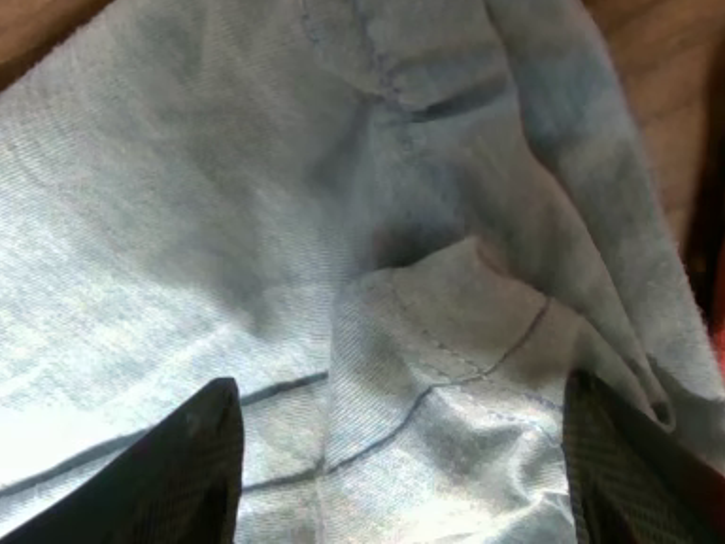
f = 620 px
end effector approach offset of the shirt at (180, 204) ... 0.019 m
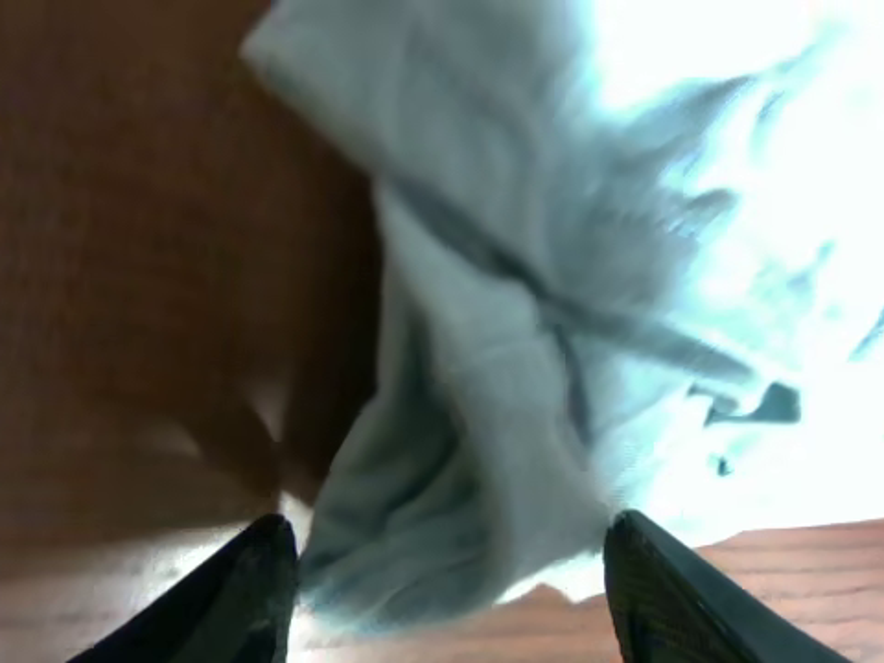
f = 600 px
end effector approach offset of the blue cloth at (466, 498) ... 0.010 m
